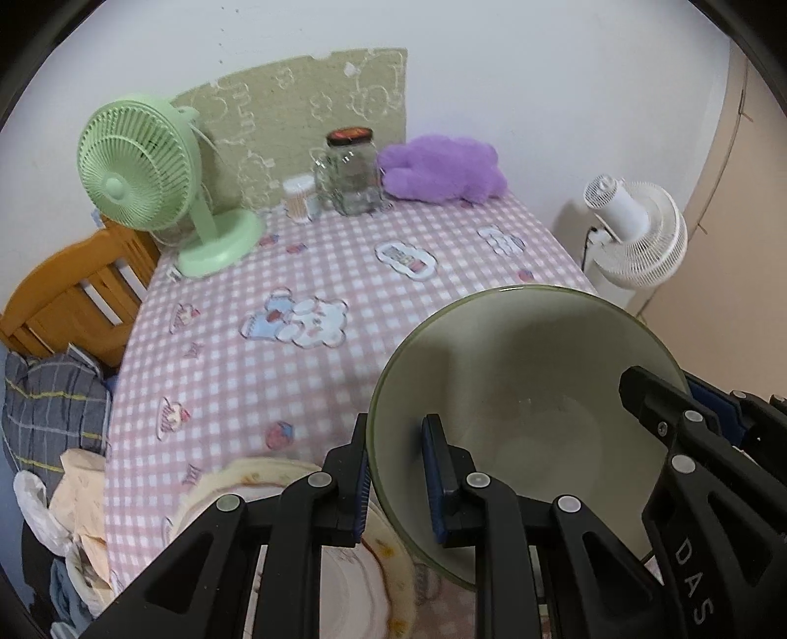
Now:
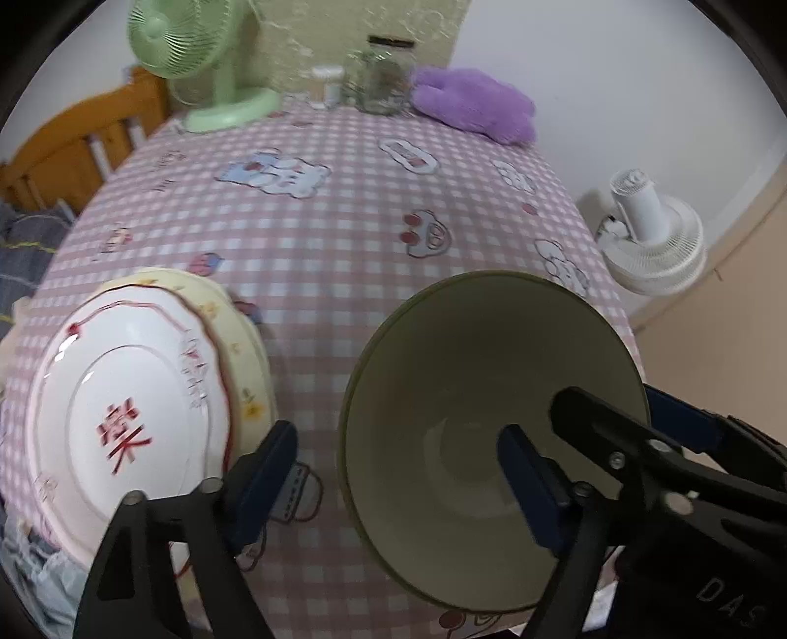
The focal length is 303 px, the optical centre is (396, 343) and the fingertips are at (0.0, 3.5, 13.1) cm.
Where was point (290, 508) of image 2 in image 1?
[422, 593]
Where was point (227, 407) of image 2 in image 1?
[374, 558]
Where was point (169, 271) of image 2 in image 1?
[264, 462]
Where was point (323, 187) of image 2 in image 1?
[349, 327]
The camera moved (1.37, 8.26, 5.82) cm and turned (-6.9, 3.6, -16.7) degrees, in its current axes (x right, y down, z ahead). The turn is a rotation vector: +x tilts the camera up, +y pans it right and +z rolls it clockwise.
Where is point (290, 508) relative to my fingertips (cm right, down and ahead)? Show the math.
In image 1: (422, 593)
Lens distortion: large, but it mostly cancels out here
With the camera's turn undone = (422, 593) rotated by (6.9, -3.6, 16.7) degrees = (340, 533)
Shift in x = 340 − 290 = 50 px
Pixels from centre = 340 − 396 = -56 px
Depth = (focal length × move right − pixels from centre × move ahead) / shift = (303 × 1.37 − (-56) × 5.82) / 50 = (415.11 − (-325.92)) / 50 = 741.03 / 50 = 14.8 cm
Right of the camera ≈ -6.1 cm
Down from the camera ≈ 9.5 cm
From the fingertips = (right, down, depth) − fingertips = (-6.1, 9.5, 14.8) − (0.0, 3.5, 13.1) = (-6.1, 6.0, 1.7) cm
Is that point where the fingertips would close? no
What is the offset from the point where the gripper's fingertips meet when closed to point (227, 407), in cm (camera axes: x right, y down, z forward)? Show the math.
In image 1: (374, 558)
Lens distortion: too large to triangulate
Estimated depth ≈ 12.2 cm
Right of the camera ≈ -7.8 cm
Down from the camera ≈ 2.9 cm
From the fingertips = (right, down, depth) − fingertips = (-7.8, 2.9, 12.2) − (0.0, 3.5, 13.1) = (-7.8, -0.6, -0.9) cm
Is that point where the fingertips would close? no
